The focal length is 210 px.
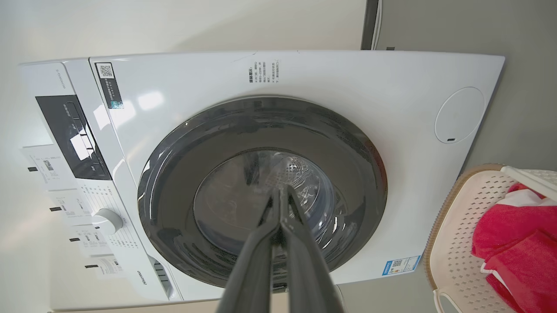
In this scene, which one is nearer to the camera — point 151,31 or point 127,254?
point 127,254

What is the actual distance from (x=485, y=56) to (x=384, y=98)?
0.202m

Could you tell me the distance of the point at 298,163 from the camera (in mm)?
458

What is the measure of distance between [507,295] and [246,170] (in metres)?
0.529

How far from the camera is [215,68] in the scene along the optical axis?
0.336 metres

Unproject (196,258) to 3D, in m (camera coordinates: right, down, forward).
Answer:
(-0.189, 0.196, 0.489)

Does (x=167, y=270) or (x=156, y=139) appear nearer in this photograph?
(x=156, y=139)

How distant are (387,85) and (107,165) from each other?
0.544 meters

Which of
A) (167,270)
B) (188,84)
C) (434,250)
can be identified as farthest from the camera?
(167,270)

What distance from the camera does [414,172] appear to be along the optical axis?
468 mm

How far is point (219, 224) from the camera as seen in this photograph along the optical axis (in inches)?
19.79

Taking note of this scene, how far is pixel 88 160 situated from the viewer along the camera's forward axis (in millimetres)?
410

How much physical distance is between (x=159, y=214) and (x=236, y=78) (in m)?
0.295

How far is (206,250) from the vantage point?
0.494 metres

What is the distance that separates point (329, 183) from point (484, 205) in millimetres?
287

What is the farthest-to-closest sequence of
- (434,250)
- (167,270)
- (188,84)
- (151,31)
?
(151,31), (167,270), (434,250), (188,84)

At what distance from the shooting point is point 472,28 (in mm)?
444

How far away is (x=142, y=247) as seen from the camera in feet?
1.723

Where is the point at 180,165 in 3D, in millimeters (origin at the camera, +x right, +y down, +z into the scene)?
(-170, -16, 371)

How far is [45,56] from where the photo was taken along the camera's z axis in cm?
69.1

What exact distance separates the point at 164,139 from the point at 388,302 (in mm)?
1043

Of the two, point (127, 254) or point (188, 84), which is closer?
point (188, 84)

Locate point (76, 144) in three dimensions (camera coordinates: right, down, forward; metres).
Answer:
(-0.384, -0.058, 0.392)
